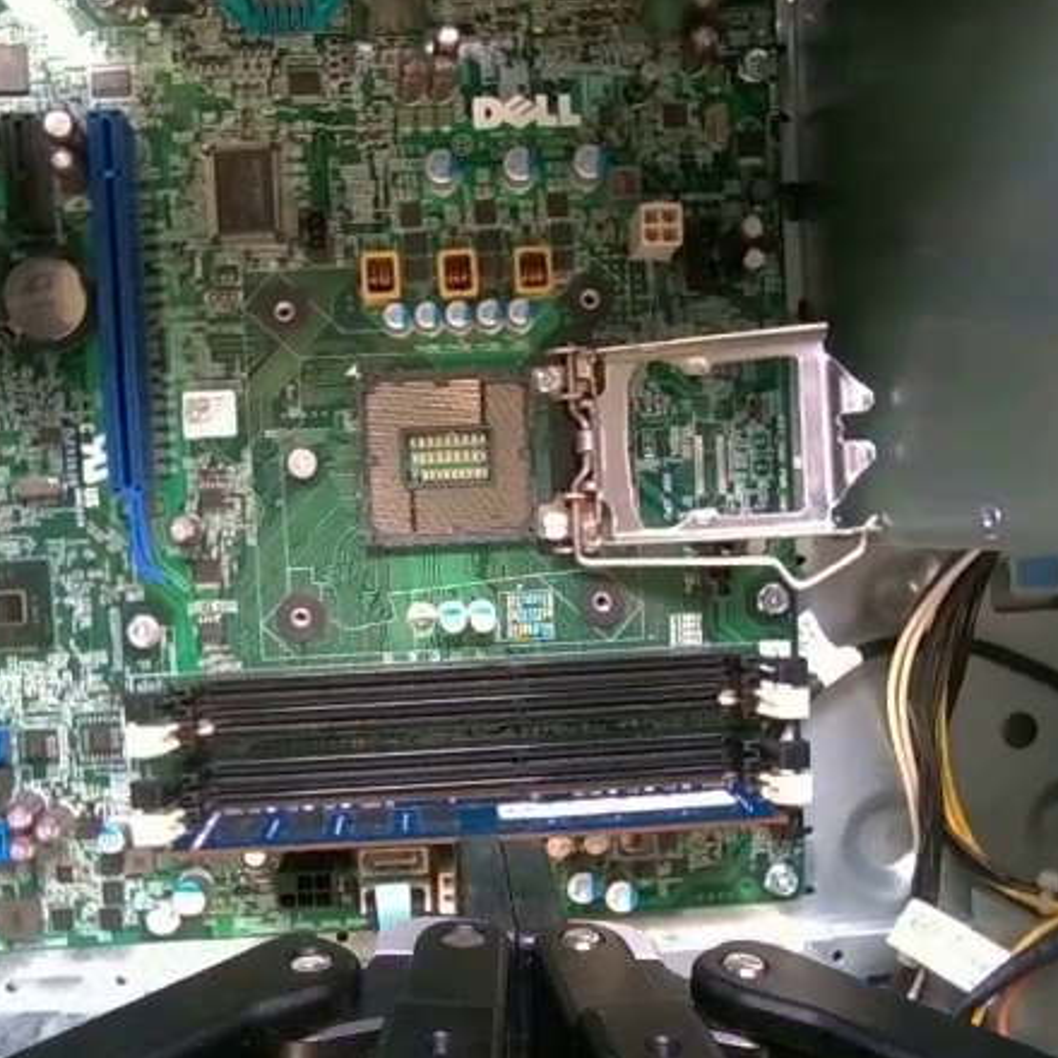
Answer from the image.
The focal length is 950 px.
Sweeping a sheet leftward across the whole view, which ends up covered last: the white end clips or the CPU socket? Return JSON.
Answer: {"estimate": "the CPU socket"}
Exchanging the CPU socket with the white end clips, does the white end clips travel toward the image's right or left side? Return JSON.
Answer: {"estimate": "left"}
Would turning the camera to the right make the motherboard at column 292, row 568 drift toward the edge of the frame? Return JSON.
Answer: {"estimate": "yes"}
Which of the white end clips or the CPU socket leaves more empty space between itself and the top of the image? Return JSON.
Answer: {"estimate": "the white end clips"}
